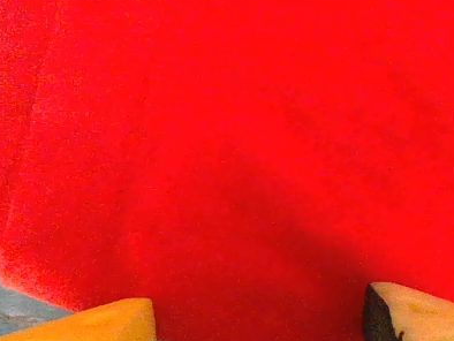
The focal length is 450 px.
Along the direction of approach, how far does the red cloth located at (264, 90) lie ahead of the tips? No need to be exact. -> Roughly 2 centimetres ahead of the tips.
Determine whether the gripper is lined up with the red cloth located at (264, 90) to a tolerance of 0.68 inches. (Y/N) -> N
